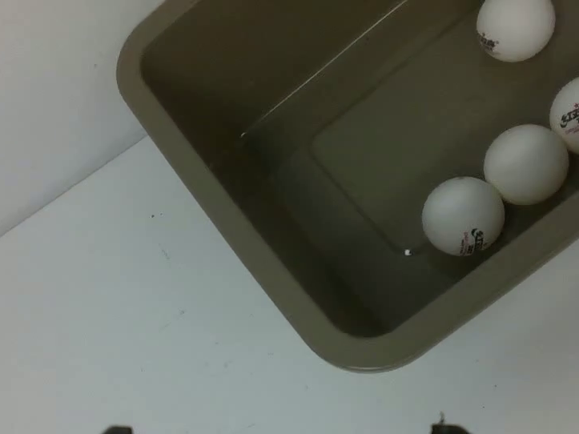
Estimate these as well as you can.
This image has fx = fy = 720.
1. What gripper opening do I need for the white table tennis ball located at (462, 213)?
40 mm
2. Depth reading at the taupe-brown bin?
429 mm
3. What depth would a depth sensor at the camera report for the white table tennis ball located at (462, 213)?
355 mm
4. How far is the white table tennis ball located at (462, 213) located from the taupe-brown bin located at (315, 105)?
123 mm
